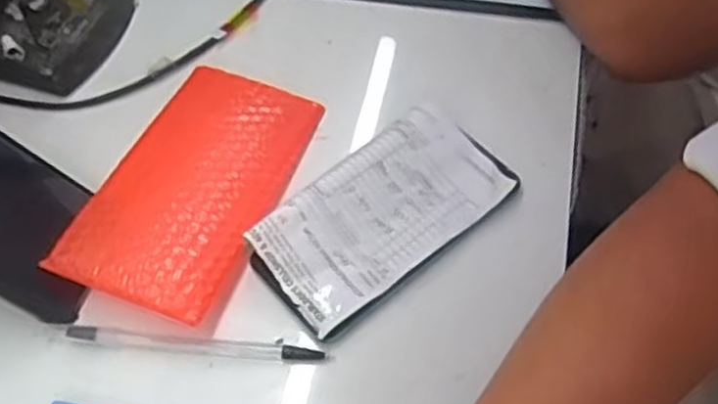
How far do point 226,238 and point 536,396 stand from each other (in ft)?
0.673

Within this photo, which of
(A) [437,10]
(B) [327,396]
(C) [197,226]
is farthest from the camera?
(A) [437,10]

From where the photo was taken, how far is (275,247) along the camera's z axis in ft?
1.408

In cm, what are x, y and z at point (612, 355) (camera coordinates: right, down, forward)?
(10.8, 6.6, 31.7)

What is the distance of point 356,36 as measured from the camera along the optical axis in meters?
0.549

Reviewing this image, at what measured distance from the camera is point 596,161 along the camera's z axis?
764 millimetres

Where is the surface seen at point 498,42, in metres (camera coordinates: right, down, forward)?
(0.101, -0.115, 0.545)

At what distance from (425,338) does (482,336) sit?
31 millimetres

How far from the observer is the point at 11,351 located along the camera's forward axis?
420 millimetres

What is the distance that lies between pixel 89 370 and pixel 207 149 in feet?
0.479

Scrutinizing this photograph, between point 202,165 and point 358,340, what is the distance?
0.481ft

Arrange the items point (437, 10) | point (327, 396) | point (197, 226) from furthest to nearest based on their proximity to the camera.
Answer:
point (437, 10), point (197, 226), point (327, 396)

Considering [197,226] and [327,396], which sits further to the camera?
[197,226]

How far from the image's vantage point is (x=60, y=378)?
16.27 inches

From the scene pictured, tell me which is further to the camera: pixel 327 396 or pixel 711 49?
pixel 711 49

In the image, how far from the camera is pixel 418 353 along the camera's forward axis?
1.337 ft

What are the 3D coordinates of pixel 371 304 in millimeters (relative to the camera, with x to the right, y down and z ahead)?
(7, 57, 419)

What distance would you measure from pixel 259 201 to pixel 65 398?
14.9cm

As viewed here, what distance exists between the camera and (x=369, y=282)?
426 millimetres

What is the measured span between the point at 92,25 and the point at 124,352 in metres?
0.236

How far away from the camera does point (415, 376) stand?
402 millimetres

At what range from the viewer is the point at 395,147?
46.6cm

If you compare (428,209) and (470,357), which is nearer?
(470,357)
